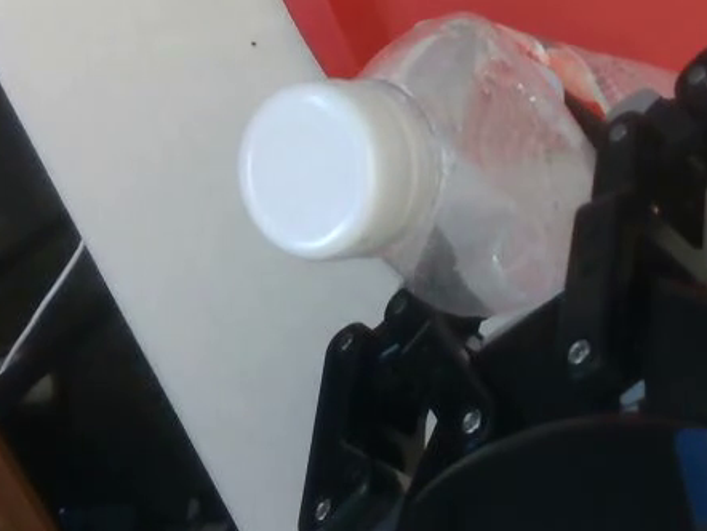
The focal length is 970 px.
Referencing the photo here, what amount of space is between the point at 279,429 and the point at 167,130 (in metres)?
0.210

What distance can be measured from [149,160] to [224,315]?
0.107 meters

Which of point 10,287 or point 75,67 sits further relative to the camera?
point 10,287

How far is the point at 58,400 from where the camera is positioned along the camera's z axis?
1753 millimetres

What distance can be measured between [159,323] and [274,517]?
0.163m

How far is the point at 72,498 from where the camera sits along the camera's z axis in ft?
6.042

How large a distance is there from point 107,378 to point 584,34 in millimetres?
1376

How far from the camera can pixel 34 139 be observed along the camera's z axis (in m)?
0.609

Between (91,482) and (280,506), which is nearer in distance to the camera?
(280,506)

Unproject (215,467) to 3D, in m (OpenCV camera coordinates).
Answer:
(-0.096, 0.141, 0.683)

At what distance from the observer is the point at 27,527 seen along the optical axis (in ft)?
2.770

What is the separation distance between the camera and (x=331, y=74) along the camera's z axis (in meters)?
0.496

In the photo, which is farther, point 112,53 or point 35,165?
point 35,165

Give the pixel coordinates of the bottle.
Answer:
[448,219]

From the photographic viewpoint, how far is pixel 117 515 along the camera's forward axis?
1828 mm

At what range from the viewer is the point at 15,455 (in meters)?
0.825

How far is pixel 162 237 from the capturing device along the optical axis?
24.00 inches

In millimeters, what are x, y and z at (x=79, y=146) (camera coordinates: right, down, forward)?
(-163, -71, 599)
